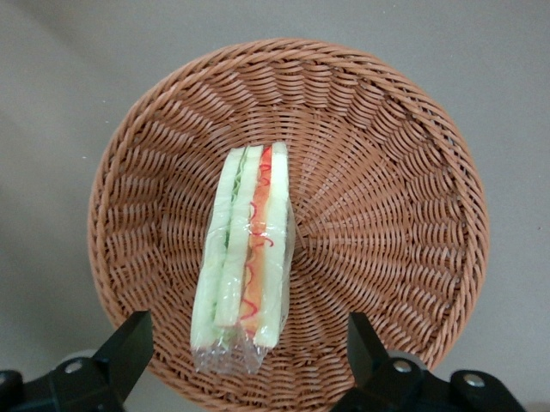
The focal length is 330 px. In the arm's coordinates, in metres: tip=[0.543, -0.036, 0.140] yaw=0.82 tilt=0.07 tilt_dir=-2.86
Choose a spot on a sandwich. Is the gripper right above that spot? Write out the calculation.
Sandwich: at (244, 268)
Where the gripper would land: (257, 300)
Gap right in the image: about -0.009 m
Gap up in the image: about 0.015 m
Image right, in the arm's axes = (cos(yaw), sin(yaw)) = (cos(0.82), sin(0.82)) = (0.682, 0.731)
Image up, in the arm's axes = (-sin(yaw), cos(yaw)) = (-0.731, 0.682)
Move = gap right * image right + gap up * image up = -0.009 * (0.682, 0.731) + 0.015 * (-0.731, 0.682) = (-0.017, 0.004) m
Target = tip + move = (0.543, -0.036) + (-0.017, 0.004) = (0.526, -0.032) m
Distance to move = sqrt((-0.017)^2 + 0.004^2) = 0.017 m
Lined up (within 0.02 m)? 0.017 < 0.02, so yes
